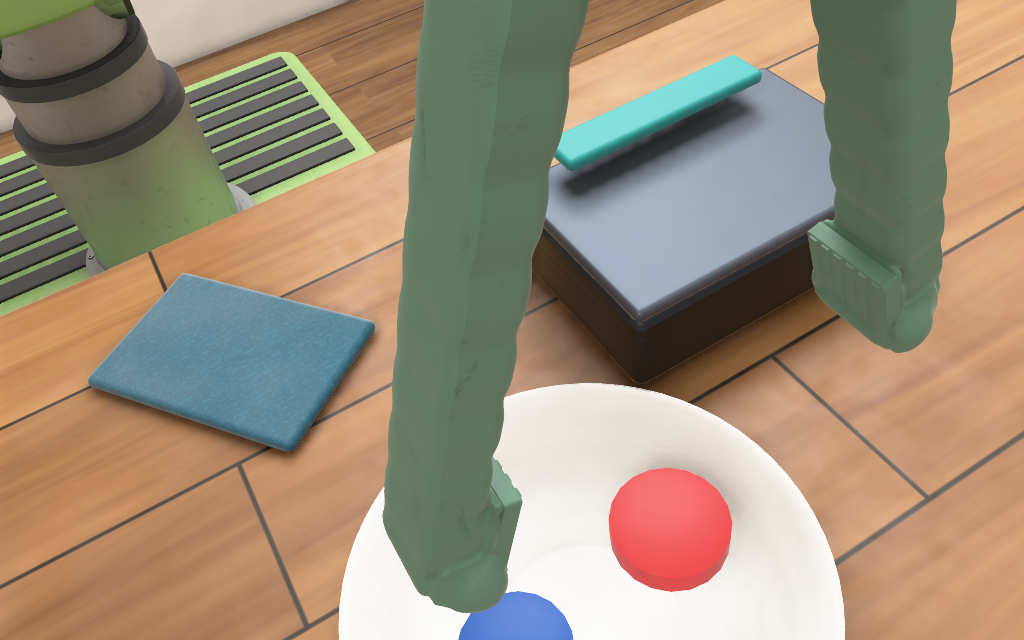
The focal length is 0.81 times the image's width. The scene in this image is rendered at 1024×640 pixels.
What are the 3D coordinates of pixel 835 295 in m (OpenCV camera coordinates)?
(0.109, -0.008, 0.283)

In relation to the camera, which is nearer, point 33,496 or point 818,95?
point 33,496

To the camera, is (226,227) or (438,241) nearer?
(438,241)

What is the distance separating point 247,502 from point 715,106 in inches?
13.08

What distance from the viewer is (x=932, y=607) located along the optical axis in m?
0.337

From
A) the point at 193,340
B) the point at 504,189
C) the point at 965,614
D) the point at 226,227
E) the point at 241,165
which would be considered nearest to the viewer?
the point at 504,189

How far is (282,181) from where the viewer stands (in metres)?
1.018

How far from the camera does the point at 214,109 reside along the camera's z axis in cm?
114.0

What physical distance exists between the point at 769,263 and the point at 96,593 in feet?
1.163

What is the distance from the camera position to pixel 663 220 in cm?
42.1

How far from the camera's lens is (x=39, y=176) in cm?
108.0

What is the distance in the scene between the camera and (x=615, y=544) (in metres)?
0.299

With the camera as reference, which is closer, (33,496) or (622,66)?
(33,496)

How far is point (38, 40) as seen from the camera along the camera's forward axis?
715 mm

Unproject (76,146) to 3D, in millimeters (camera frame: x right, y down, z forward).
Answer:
(-404, -161, 776)

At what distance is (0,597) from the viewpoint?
389mm

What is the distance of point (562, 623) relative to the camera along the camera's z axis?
282mm

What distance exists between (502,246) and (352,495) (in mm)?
277

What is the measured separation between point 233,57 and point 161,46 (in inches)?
7.19

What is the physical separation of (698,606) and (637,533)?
0.065 metres

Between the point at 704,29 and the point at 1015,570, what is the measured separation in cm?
44.7

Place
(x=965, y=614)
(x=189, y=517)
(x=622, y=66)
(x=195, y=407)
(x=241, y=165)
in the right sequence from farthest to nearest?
(x=241, y=165), (x=622, y=66), (x=195, y=407), (x=189, y=517), (x=965, y=614)

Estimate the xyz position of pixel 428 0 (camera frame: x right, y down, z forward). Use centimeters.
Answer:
(-1.4, -5.5, 14.5)
